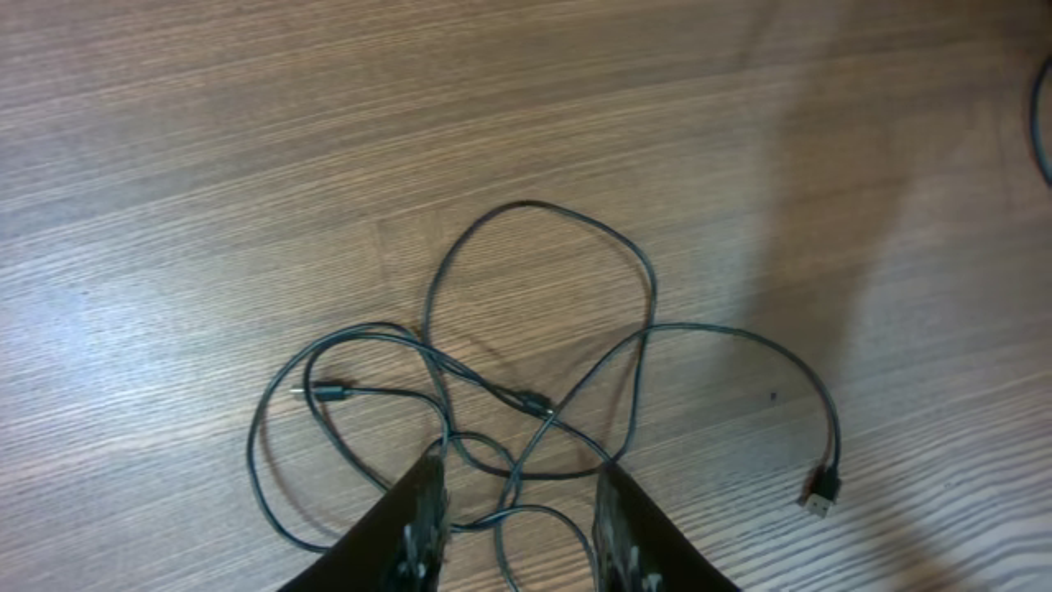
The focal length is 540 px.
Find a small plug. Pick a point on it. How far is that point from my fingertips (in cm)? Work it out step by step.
Where the fingertips would meet: at (521, 486), depth ≈ 9.5 cm
Small plug: at (824, 494), depth ≈ 36.1 cm
Forward = object depth − fingertip depth = 36.1 − 9.5 = 26.6 cm
Right of the fingertips ≈ 20.4 cm
Down from the fingertips ≈ 10.1 cm
Total distance = √(forward² + right² + down²) = √(26.6² + 20.4² + 10.1²) = 35.0 cm
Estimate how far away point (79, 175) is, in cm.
28.9
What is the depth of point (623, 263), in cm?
34.9
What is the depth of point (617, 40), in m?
0.357
